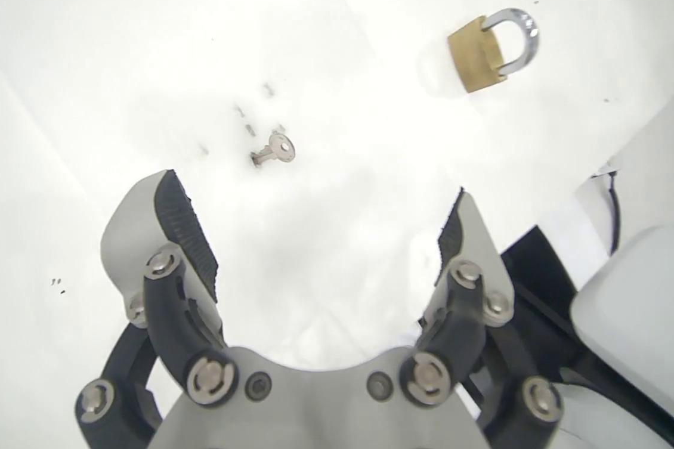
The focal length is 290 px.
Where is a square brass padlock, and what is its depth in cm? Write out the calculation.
Pixel: (476, 55)
Opposite edges: (453, 63), (538, 31)
Span in the image = √((538 - 453)² + (63 - 31)²) = 91 px
True span ≈ 5.8 cm
Depth = focal length · true span / span in the image = 290 · 5.8 / 91 = 18.5 cm
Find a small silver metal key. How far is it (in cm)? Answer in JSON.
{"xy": [275, 149], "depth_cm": 19.0}
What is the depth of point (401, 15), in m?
0.20
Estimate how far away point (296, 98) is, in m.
0.19
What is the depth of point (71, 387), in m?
0.18
